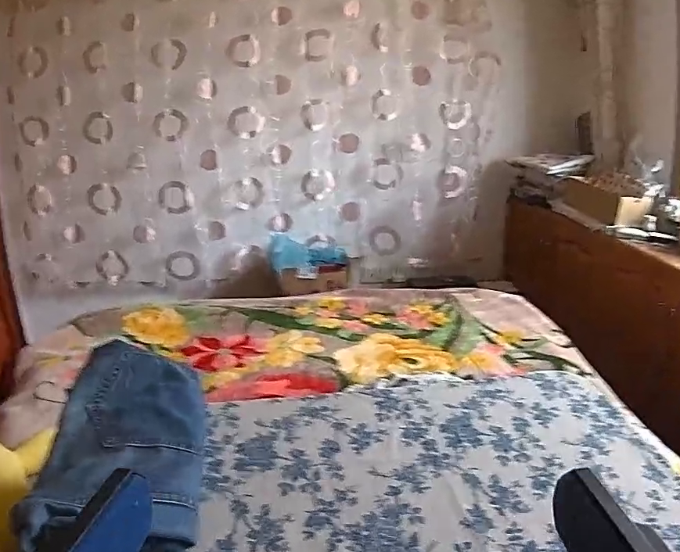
Question: Please compare the spot at pixel (151, 238) and the spot at pixel (670, 354) and say which is nearer to the camera.
A) the spot at pixel (670, 354)
B) the spot at pixel (151, 238)
Answer: A) the spot at pixel (670, 354)

Question: Quick one: depth of the spot at pixel (463, 234)?
A) 92 cm
B) 58 cm
C) 147 cm
D) 233 cm
Answer: D) 233 cm

Question: Which is closer: the spot at pixel (147, 363), the spot at pixel (482, 551)?
A) the spot at pixel (147, 363)
B) the spot at pixel (482, 551)
Answer: B) the spot at pixel (482, 551)

